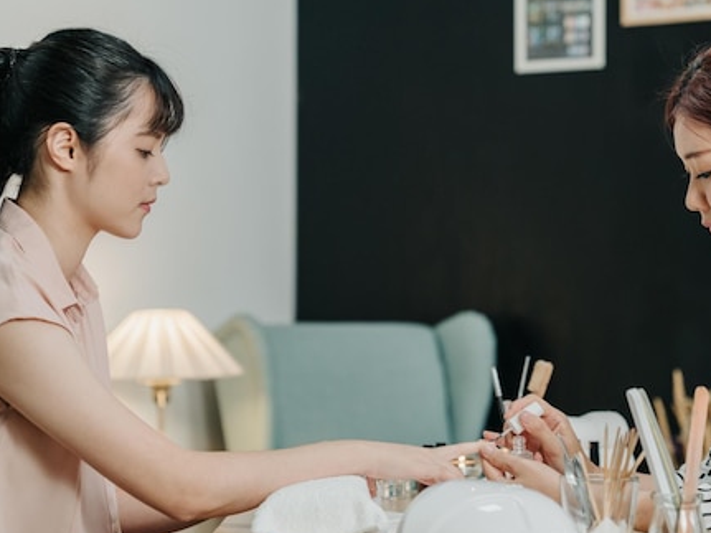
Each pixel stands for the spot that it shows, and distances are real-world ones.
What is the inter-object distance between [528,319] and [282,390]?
43.0 inches

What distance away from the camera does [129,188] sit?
188cm

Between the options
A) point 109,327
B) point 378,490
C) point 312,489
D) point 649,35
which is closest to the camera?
point 312,489

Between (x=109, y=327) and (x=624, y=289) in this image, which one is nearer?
(x=109, y=327)

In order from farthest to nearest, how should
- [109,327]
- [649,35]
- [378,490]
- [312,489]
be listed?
[649,35] → [109,327] → [378,490] → [312,489]

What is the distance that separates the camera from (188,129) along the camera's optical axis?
478cm

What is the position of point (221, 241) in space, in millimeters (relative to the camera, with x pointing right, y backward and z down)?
(-479, -4986, -89)

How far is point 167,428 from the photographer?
4.56 meters

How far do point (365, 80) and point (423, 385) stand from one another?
1.37m

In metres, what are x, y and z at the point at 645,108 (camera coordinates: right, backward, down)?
(1.07, -5.08, -0.59)

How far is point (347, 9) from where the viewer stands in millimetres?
5496

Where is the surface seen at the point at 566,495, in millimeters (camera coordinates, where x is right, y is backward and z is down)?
(244, -1594, 265)

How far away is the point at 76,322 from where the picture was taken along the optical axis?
1867 millimetres

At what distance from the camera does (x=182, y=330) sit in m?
4.23

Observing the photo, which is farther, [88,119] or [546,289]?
[546,289]

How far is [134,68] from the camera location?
188cm

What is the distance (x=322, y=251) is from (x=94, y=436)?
12.8 feet

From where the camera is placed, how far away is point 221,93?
5.01m

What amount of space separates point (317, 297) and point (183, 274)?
3.01 ft

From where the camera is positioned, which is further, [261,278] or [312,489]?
[261,278]

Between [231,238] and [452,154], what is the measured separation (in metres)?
0.93

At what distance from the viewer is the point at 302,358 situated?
468 centimetres

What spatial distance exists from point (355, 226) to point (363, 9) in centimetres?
86
